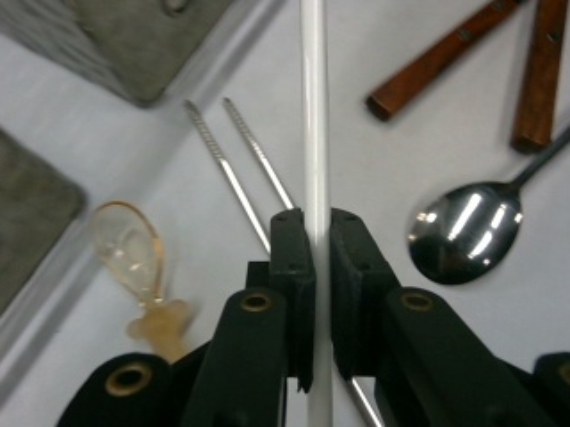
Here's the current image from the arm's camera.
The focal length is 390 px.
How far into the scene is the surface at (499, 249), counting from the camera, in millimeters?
about 161 millimeters

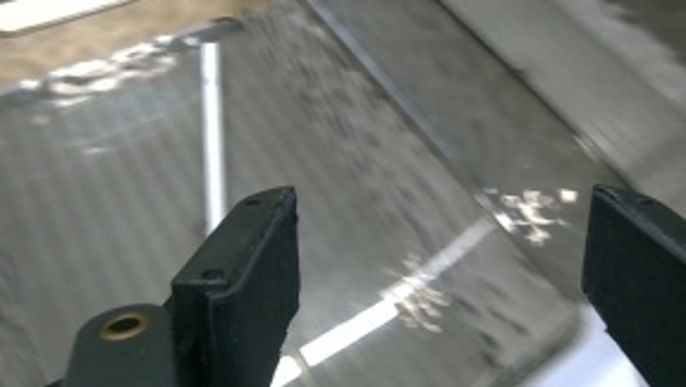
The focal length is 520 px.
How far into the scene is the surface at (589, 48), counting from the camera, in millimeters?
about 322 millimeters

